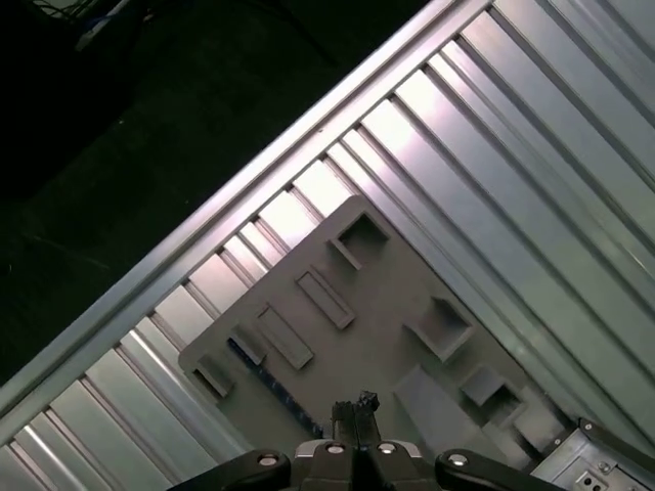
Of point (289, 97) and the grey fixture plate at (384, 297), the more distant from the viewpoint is point (289, 97).
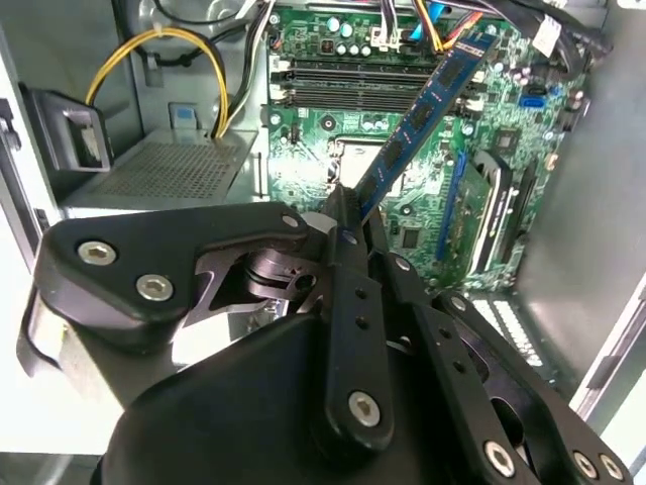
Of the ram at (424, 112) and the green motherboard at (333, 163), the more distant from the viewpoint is the green motherboard.
